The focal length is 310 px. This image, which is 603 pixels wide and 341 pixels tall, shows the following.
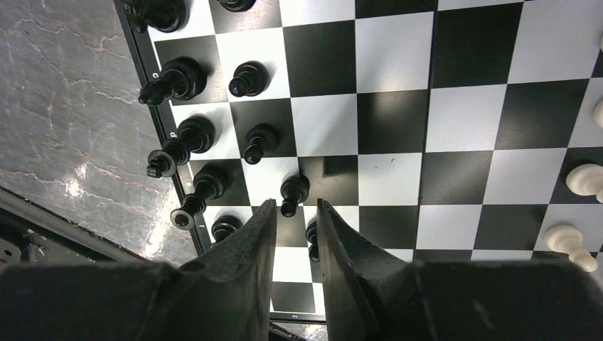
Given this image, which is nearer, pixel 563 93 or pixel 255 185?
pixel 563 93

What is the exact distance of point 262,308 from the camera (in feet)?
0.319

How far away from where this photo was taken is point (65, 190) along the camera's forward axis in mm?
223

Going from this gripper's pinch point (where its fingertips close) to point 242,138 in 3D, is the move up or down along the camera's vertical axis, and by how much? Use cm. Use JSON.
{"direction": "up", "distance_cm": 3.5}

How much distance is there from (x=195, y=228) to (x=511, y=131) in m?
0.185

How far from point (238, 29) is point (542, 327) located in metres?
0.144

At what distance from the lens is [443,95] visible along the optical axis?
0.455 feet

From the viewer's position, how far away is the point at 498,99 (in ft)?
0.446

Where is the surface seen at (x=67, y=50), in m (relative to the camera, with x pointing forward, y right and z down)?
(0.171, -0.132, -0.069)

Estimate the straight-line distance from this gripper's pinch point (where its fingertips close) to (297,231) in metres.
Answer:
0.043

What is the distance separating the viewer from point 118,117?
0.615ft

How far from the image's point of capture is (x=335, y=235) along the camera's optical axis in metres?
0.097

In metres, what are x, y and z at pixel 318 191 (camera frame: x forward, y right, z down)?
(0.172, 0.010, 0.011)

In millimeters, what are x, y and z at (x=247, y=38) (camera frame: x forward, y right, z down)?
(139, -24, -60)

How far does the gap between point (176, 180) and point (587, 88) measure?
0.680 feet

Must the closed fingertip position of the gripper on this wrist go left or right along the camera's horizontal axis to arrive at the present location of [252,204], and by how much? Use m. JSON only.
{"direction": "left", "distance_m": 0.027}

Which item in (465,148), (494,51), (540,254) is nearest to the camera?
(494,51)

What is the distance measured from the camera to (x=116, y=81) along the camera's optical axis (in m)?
0.176

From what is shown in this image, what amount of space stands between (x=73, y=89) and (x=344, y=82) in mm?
162

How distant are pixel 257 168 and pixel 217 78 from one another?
51 mm

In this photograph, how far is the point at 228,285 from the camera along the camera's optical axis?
5.2 cm

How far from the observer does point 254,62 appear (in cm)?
14.4

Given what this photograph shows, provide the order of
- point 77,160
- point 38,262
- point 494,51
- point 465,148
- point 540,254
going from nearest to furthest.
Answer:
point 494,51
point 465,148
point 540,254
point 77,160
point 38,262

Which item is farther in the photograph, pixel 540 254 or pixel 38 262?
pixel 38 262

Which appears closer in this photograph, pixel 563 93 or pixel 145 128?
pixel 563 93

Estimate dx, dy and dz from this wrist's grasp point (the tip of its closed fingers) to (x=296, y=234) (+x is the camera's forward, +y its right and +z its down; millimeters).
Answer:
(40, -1, 22)

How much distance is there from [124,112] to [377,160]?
0.500 ft
